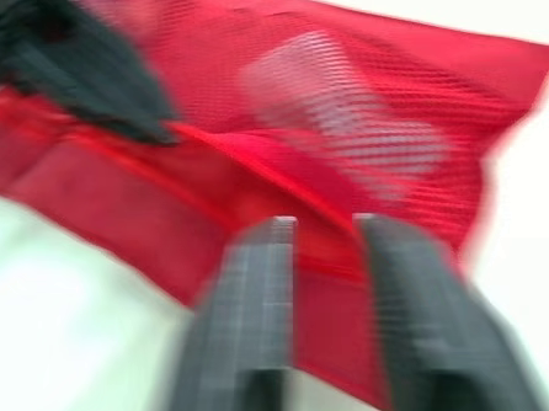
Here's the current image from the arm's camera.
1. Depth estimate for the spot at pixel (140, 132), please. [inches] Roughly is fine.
6in from the camera.
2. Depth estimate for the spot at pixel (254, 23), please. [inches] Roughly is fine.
9in from the camera.
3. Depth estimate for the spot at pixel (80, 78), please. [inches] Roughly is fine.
6in from the camera.
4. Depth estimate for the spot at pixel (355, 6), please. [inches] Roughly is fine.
10in from the camera.
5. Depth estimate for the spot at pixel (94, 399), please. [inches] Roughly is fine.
6in from the camera.
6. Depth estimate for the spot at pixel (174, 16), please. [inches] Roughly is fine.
10in from the camera.
